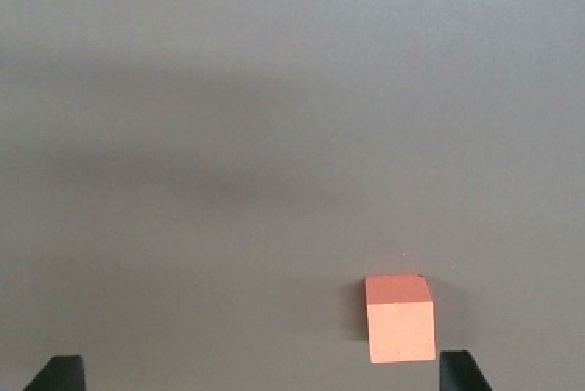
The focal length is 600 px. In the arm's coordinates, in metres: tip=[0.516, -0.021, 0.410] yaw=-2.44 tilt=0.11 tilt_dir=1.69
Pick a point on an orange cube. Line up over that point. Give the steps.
Orange cube: at (399, 301)
Spot straight below the gripper: (315, 112)
Offset right in the image ~ 0.078 m
Offset up in the image ~ -0.168 m
Image right, in the arm's axes = (cos(yaw), sin(yaw)) = (cos(-2.44), sin(-2.44)) = (-0.764, -0.645)
Image up, in the arm's axes = (-sin(yaw), cos(yaw)) = (0.645, -0.764)
Move = offset right * image right + offset up * image up = 0.078 * (-0.764, -0.645) + (-0.168) * (0.645, -0.764) = (-0.168, 0.078) m
New position = tip + move = (0.516, -0.021) + (-0.168, 0.078) = (0.348, 0.057) m
Distance to move = sqrt((-0.168)**2 + 0.078**2) = 0.185 m
Already lined up (within 0.02 m)? 0.185 >= 0.02, so no
